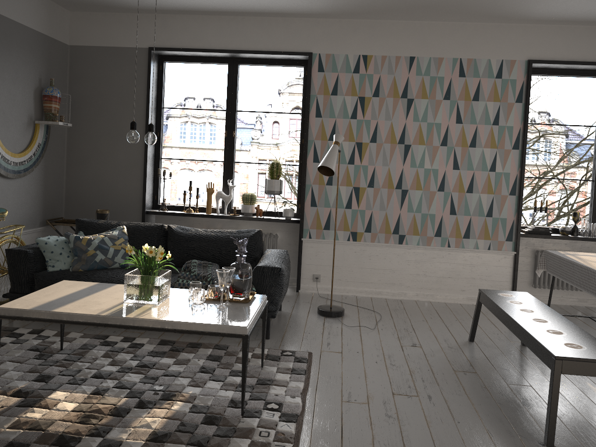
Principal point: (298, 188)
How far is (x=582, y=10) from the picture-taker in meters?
4.89

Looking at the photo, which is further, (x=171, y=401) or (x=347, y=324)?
(x=347, y=324)

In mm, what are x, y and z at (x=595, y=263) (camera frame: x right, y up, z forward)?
(2191, -553, 3797)

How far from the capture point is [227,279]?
3164 millimetres

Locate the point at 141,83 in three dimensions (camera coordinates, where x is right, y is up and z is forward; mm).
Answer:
(-1756, 1177, 5786)

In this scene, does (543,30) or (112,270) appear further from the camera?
(543,30)

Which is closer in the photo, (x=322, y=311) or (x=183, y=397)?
(x=183, y=397)

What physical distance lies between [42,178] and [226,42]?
8.06 ft

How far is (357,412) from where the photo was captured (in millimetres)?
2939

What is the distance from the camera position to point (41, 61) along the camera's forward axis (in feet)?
17.5

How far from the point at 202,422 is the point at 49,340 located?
170 cm

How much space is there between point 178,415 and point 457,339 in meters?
2.54

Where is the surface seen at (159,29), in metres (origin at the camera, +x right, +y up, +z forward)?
(-1.54, 1.77, 5.75)

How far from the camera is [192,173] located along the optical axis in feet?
123

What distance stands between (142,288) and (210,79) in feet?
116

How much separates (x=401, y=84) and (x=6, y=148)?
3974mm

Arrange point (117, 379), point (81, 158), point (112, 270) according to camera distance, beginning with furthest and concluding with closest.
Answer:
point (81, 158), point (112, 270), point (117, 379)

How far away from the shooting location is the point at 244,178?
37.0 m

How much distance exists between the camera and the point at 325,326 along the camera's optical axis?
14.8ft

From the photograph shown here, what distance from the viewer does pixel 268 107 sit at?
120ft

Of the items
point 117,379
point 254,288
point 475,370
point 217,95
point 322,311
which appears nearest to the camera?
point 117,379

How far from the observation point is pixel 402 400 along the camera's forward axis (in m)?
3.12

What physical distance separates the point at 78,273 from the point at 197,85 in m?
34.2
